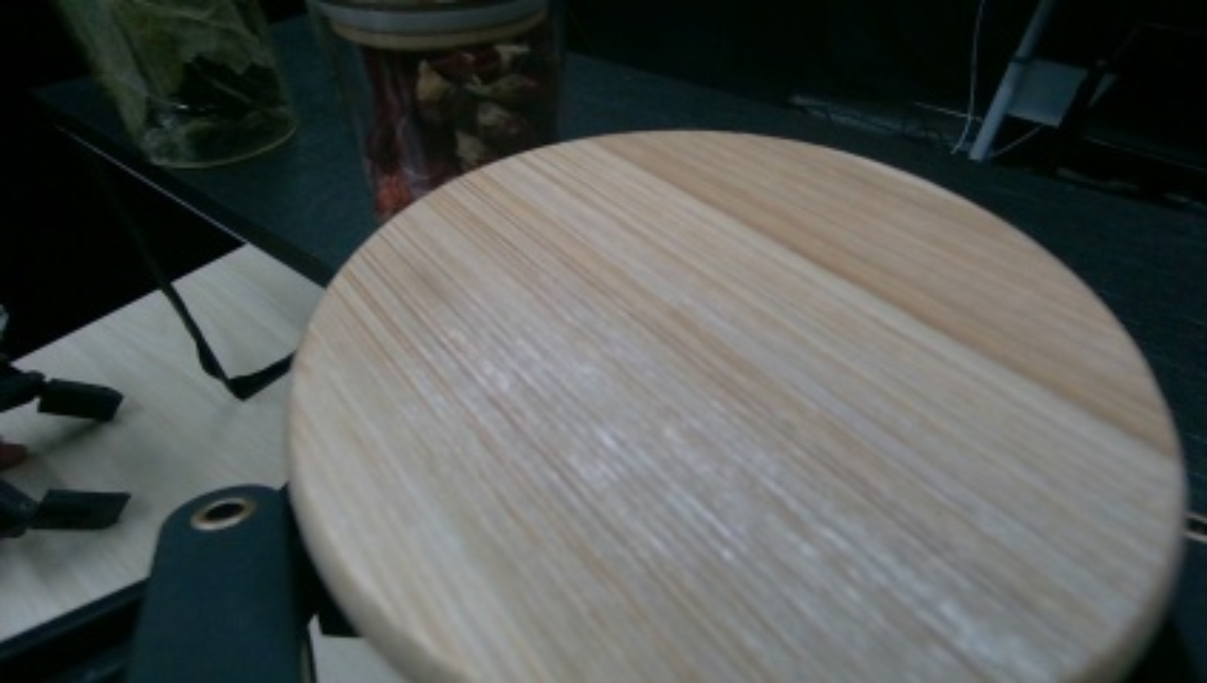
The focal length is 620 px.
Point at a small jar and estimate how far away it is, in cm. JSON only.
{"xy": [445, 64], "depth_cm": 14.4}
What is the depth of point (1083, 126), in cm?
126.2
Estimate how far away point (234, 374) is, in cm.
45.9
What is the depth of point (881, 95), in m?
2.108
